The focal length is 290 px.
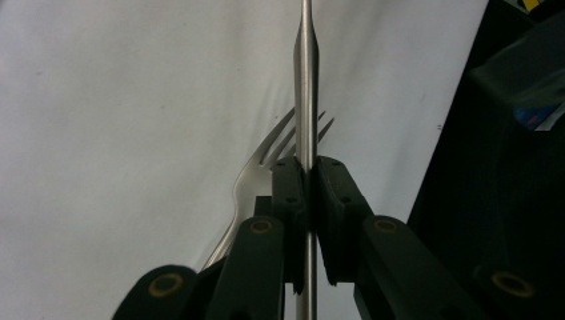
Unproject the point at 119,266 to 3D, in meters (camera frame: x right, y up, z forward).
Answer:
(-0.078, -0.050, 0.136)

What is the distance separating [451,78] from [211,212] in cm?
15.4

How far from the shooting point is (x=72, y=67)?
131 mm

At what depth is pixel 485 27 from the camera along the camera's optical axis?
17.2 cm

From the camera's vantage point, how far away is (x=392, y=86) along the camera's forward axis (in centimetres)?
16.0

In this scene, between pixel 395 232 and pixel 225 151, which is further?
pixel 225 151

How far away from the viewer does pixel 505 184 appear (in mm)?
191

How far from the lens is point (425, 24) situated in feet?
0.535

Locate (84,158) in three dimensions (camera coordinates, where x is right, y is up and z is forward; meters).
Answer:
(-0.091, 0.001, 0.133)

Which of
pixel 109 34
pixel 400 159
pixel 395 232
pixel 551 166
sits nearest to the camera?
pixel 395 232

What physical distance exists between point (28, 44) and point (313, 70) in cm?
13.0

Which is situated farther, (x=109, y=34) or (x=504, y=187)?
(x=504, y=187)

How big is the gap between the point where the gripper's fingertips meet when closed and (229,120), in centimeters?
5.5

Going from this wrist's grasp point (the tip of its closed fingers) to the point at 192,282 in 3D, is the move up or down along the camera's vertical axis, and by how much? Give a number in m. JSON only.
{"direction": "down", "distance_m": 0.016}

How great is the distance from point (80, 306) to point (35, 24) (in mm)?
129

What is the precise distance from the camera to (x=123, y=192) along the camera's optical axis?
0.136 metres

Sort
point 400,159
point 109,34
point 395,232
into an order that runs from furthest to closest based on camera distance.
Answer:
point 400,159
point 109,34
point 395,232

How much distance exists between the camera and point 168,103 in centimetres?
13.9

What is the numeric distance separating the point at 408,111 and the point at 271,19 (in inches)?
3.53

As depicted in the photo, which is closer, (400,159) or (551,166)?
(400,159)

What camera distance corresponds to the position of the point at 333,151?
15.4cm

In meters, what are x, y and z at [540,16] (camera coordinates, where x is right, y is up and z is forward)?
(0.162, 0.090, 0.180)

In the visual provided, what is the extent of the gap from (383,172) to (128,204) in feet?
0.432

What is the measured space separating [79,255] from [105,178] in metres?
0.038

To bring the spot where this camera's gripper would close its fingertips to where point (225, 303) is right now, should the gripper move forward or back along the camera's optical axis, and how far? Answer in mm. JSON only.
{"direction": "back", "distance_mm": 66}

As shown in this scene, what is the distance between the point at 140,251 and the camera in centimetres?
13.8

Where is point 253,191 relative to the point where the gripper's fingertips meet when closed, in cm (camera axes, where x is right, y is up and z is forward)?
(-2.4, -0.8, 3.3)
